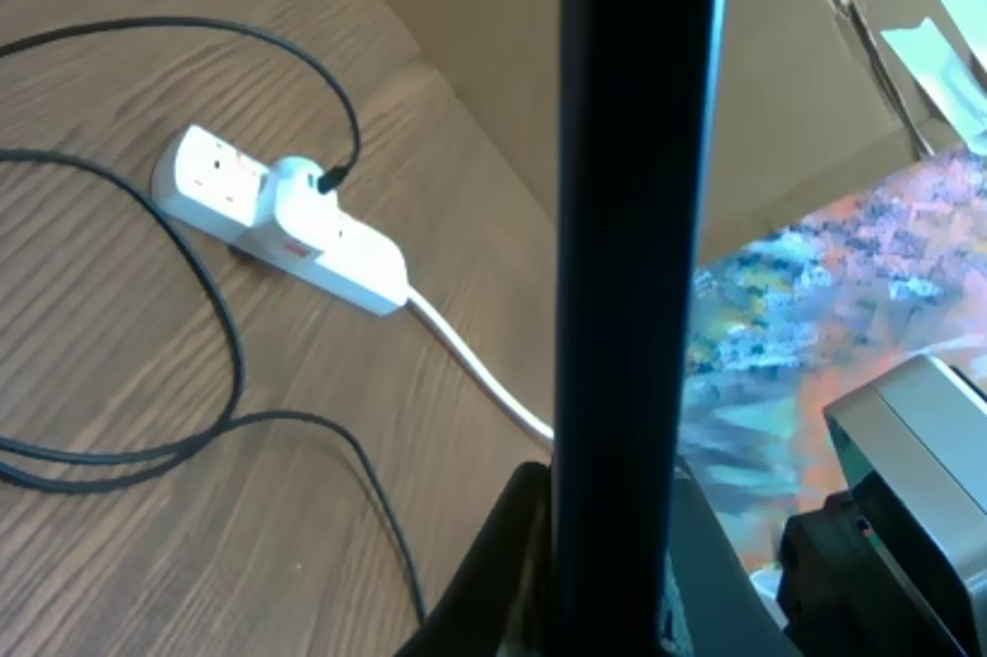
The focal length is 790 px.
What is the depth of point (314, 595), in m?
0.445
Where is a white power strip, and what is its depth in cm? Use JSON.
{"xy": [251, 203], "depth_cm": 51.1}
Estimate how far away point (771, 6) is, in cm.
88.0
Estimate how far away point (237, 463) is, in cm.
44.3
